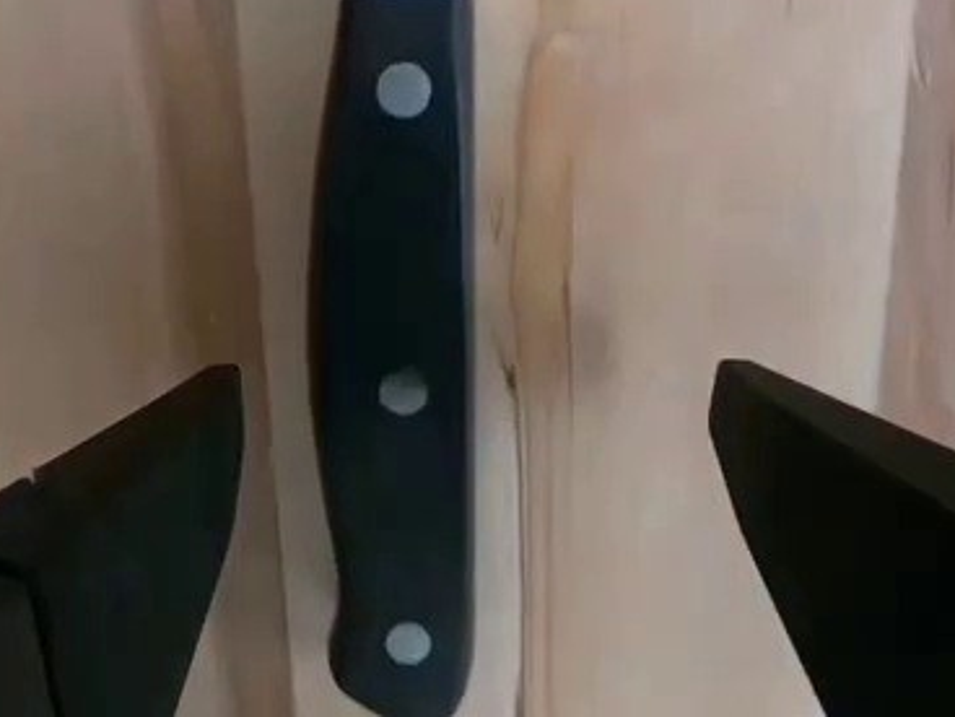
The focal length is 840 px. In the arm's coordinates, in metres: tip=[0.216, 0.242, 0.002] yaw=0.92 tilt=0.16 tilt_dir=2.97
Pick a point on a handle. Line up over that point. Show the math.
Handle: at (393, 162)
Spot straight below the gripper: (495, 350)
Offset right in the image ≈ -0.013 m
Offset up in the image ≈ 0.029 m
Image right, in the arm's axes = (cos(yaw), sin(yaw)) = (cos(0.92), sin(0.92)) = (0.606, 0.796)
Image up, in the arm's axes = (-sin(yaw), cos(yaw)) = (-0.796, 0.606)
Move = offset right × image right + offset up × image up = -0.013 × (0.606, 0.796) + 0.029 × (-0.796, 0.606) = (-0.031, 0.007) m
Goal = tip + move = (0.216, 0.242) + (-0.031, 0.007) = (0.185, 0.249) m
Length of the move = √((-0.031)² + 0.007²) = 0.032 m
Lined up already (within 0.02 m)? 0.032 ≥ 0.02, so no
